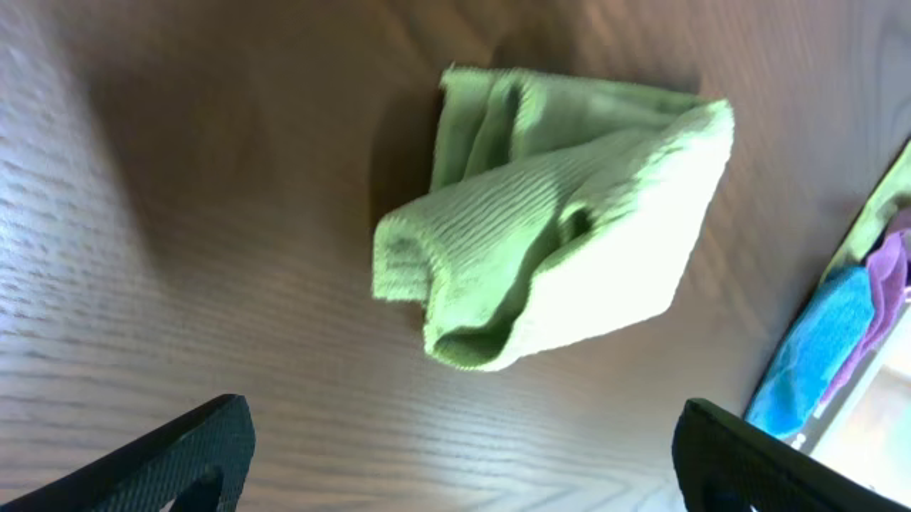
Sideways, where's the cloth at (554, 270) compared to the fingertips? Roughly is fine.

3 cm right.

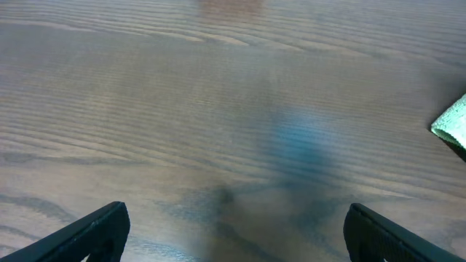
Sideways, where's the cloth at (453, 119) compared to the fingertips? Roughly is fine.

22 cm right.

